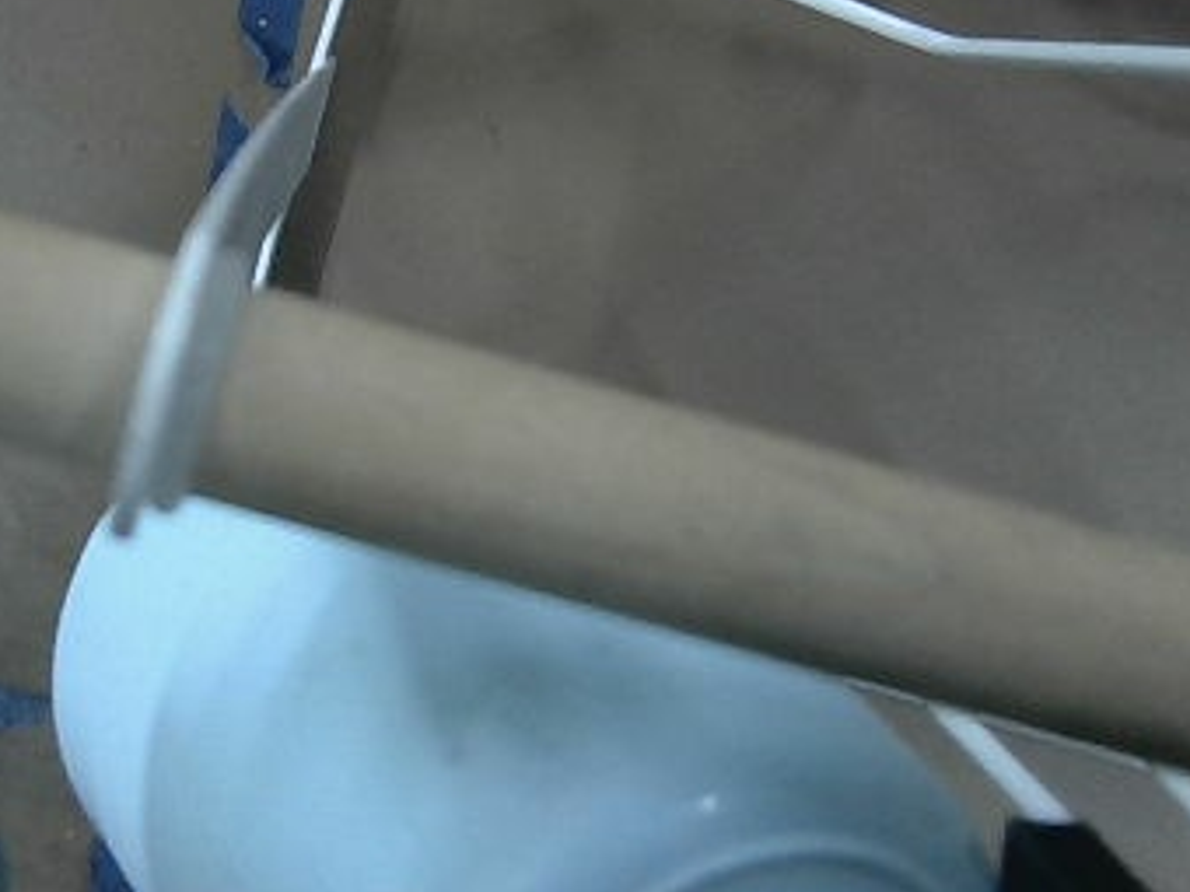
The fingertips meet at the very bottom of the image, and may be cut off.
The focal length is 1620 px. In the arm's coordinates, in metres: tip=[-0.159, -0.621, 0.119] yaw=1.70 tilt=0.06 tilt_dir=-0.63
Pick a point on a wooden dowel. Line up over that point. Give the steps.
Wooden dowel: pixel (442, 452)
Spot straight below the gripper: (474, 529)
Gap right in the picture ≈ -0.005 m
Gap up in the picture ≈ 0.058 m
Picture right, in the arm's axes = (cos(yaw), sin(yaw)) = (cos(1.70), sin(1.70)) = (-0.129, 0.992)
Picture up, in the arm's axes = (-sin(yaw), cos(yaw)) = (-0.992, -0.129)
Move = gap right × picture right + gap up × picture up = -0.005 × (-0.129, 0.992) + 0.058 × (-0.992, -0.129) = (-0.057, -0.012) m
New position = tip + move = (-0.159, -0.621) + (-0.057, -0.012) = (-0.216, -0.633) m
Length of the move = √((-0.057)² + (-0.012)²) = 0.058 m
Lined up before moving (within 0.02 m)? 0.058 ≥ 0.02, so no
